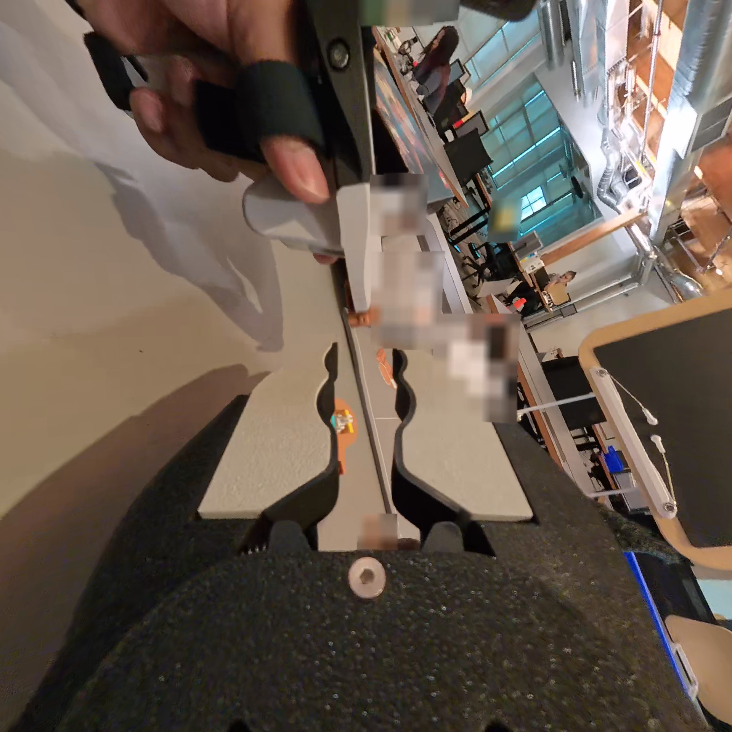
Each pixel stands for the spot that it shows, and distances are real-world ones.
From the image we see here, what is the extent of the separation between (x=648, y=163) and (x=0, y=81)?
22.842ft

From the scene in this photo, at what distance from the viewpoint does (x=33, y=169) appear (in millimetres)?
137

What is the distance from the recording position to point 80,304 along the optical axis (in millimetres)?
131

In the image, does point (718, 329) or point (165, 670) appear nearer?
point (165, 670)

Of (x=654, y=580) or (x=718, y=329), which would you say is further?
(x=654, y=580)

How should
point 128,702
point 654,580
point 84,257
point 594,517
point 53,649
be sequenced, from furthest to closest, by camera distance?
point 654,580
point 84,257
point 53,649
point 594,517
point 128,702

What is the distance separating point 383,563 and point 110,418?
0.426 ft

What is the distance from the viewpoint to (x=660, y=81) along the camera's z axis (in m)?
3.909

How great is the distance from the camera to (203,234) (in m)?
0.195

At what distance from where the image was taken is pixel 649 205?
4724 mm

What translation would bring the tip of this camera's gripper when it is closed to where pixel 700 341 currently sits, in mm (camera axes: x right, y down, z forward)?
(486, -27, 302)

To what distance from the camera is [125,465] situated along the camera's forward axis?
0.123 metres

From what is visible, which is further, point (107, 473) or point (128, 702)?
point (107, 473)

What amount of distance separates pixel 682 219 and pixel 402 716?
7.195 m

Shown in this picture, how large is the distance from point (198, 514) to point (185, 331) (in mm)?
127

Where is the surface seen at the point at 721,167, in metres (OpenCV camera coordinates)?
(4.357, -2.430, 3.767)

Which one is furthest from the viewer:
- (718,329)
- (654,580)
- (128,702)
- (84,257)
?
(654,580)

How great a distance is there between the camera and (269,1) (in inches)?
3.98

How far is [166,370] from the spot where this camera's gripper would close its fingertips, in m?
0.097

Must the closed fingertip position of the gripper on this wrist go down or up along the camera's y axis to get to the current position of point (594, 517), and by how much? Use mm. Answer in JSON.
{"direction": "down", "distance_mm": 41}

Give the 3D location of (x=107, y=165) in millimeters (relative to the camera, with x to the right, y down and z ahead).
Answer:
(-138, -107, 163)

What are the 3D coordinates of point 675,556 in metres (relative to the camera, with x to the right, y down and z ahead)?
(0.336, 0.206, 0.333)

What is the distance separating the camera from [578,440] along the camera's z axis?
490.7 centimetres

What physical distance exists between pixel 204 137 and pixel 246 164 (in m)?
0.024

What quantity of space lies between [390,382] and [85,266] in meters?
0.224

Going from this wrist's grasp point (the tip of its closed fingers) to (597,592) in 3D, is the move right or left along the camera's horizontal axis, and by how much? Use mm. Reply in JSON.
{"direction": "right", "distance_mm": 39}

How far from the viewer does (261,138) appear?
0.111m
